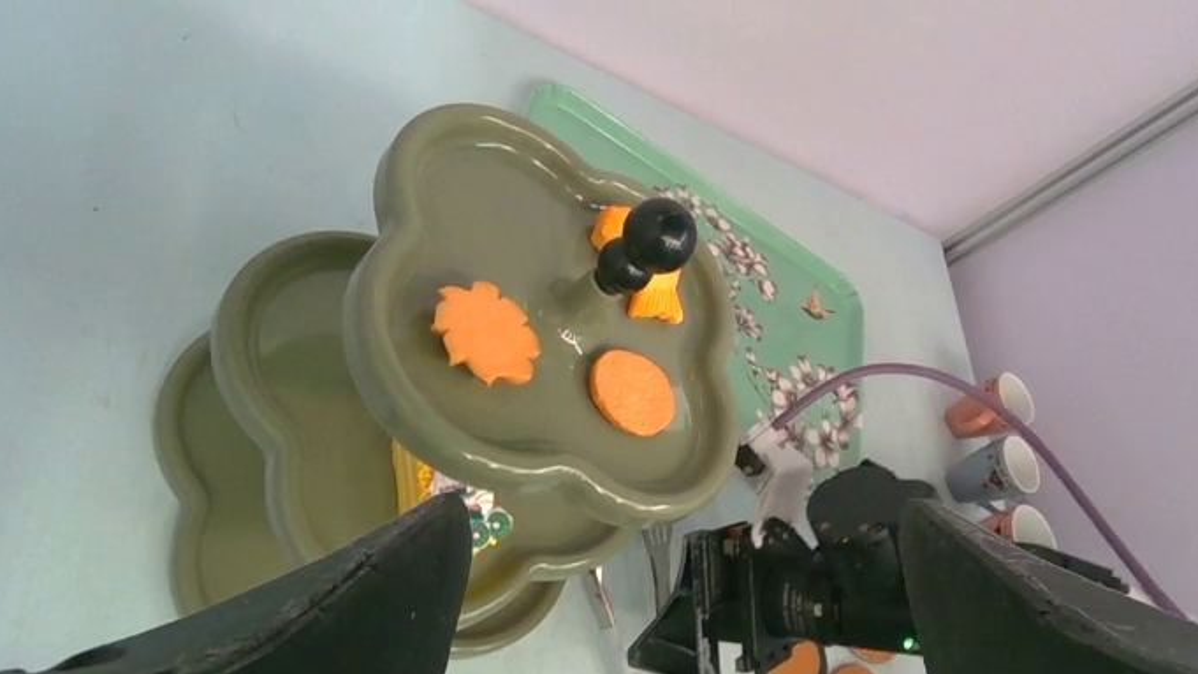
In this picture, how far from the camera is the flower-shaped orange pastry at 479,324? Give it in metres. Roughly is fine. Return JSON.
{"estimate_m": 0.29}

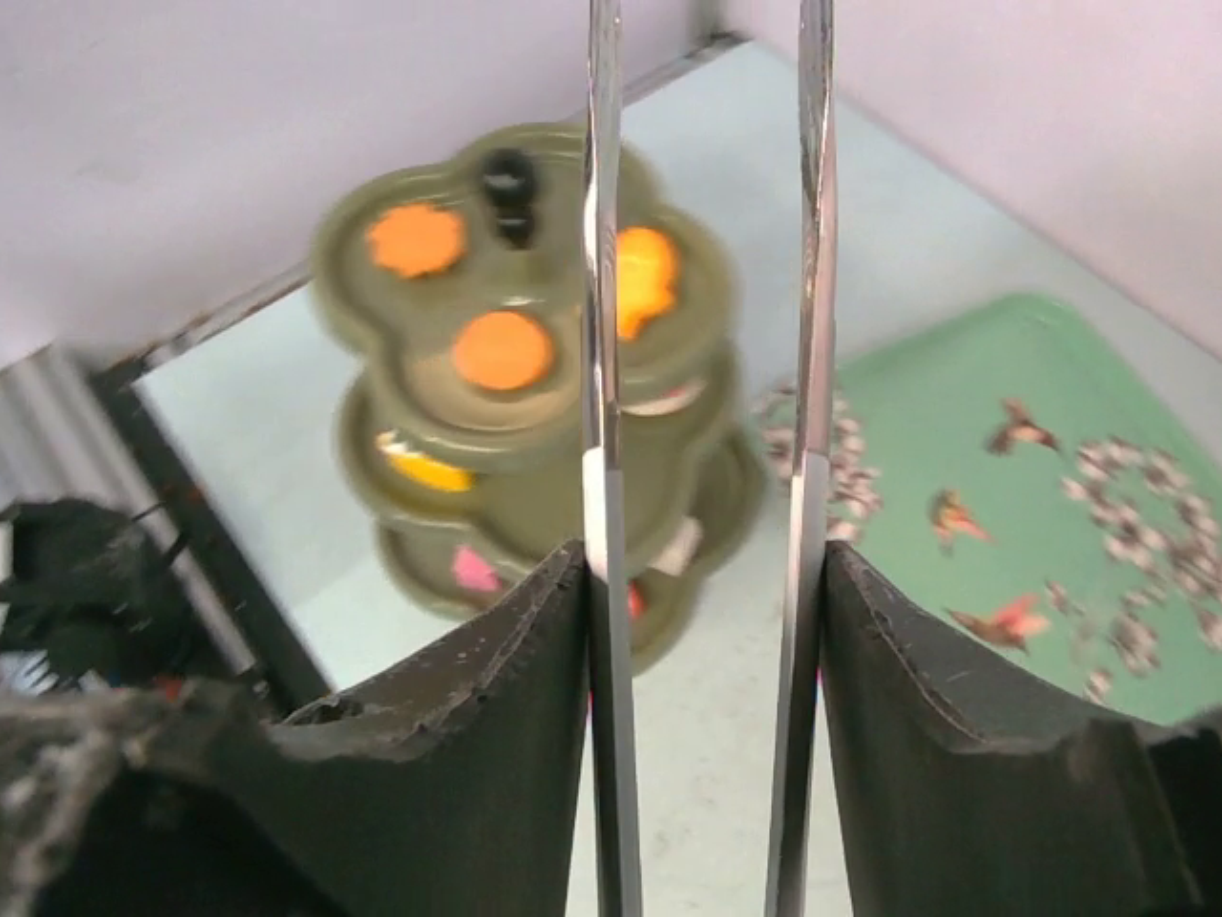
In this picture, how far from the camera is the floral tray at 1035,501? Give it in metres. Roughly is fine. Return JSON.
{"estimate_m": 0.62}

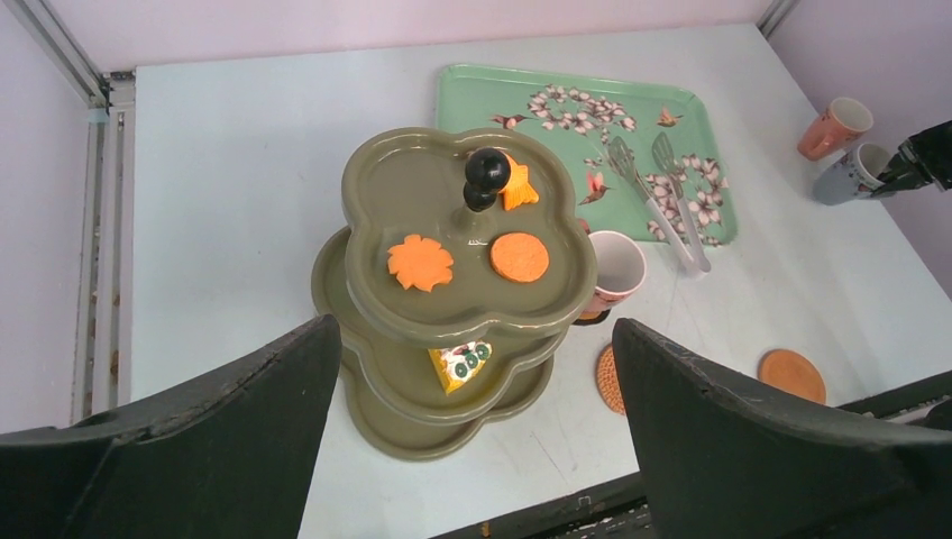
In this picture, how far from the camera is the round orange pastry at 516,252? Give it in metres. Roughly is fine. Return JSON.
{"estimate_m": 0.36}

